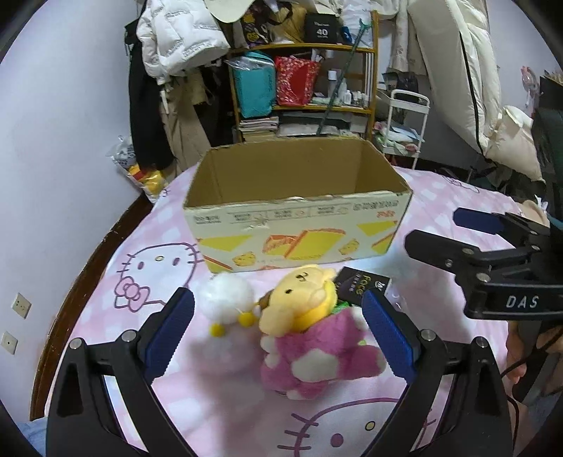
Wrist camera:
What's farther from the viewpoint: the point at (x=241, y=219) or the point at (x=400, y=115)? Answer: the point at (x=400, y=115)
Pick the farther one: the point at (x=215, y=263) or the point at (x=117, y=116). Answer: the point at (x=117, y=116)
I'm trying to tell which is farther from the camera, the point at (x=440, y=186) or the point at (x=250, y=135). Answer: the point at (x=250, y=135)
Looking at this photo, what's the depth of the point at (x=151, y=271) (centimetres)? Answer: approximately 28.9 centimetres
